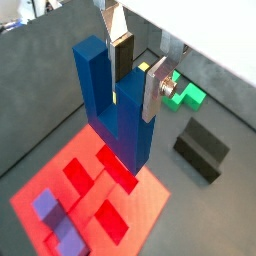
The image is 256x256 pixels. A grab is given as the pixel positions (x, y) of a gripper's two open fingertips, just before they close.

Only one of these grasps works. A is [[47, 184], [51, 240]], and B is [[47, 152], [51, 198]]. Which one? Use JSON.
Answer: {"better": "A", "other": "finger_hits_object"}

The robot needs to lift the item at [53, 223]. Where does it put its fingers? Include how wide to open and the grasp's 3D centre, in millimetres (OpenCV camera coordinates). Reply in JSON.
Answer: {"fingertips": [[37, 226], [62, 194]], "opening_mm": 54, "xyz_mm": [-134, 109, 279]}

